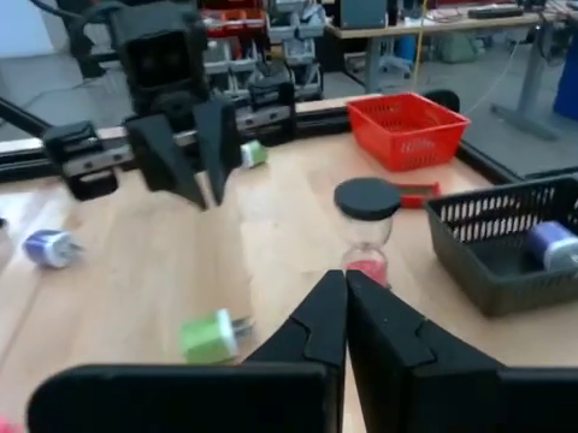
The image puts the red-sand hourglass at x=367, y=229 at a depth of 10.5 inches.
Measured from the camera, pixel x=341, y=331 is 2.7 inches away.
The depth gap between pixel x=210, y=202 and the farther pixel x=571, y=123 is 78.2 inches.
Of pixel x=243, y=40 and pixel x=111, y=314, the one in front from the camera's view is pixel x=111, y=314.
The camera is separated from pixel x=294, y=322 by 2.9 inches.
